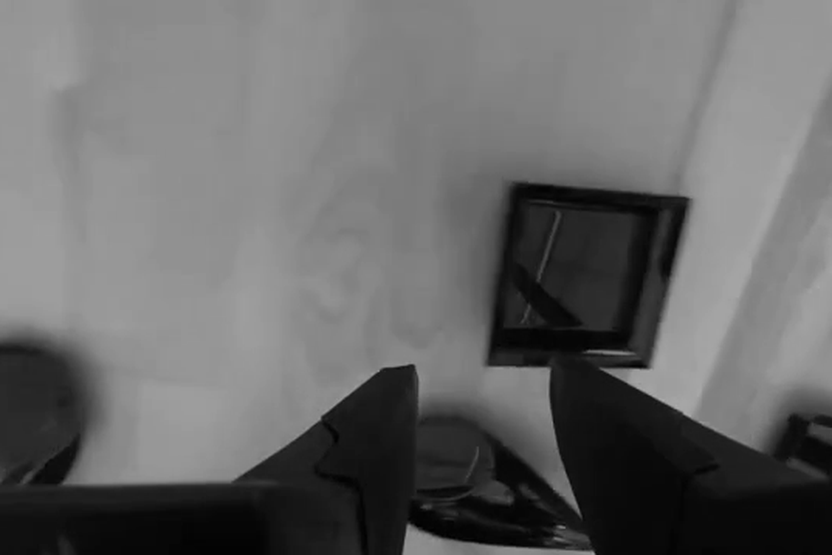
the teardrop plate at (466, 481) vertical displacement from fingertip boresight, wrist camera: 0.081 m down
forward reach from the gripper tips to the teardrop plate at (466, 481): 0.058 m
